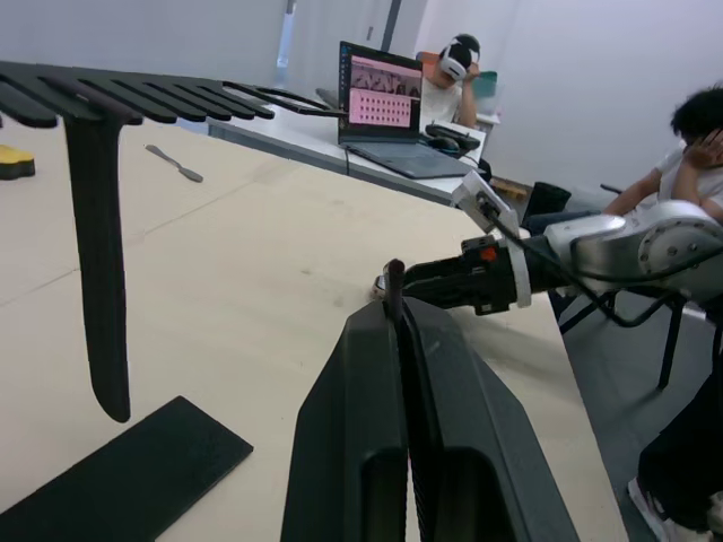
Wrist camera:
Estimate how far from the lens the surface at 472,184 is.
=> Approx. 35.5cm
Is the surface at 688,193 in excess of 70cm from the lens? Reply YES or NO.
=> YES
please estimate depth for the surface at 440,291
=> Approx. 36.8cm
